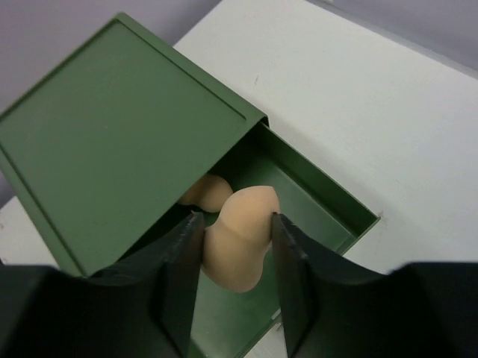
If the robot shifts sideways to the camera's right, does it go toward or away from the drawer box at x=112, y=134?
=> Away from
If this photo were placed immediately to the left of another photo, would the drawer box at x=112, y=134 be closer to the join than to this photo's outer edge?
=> No
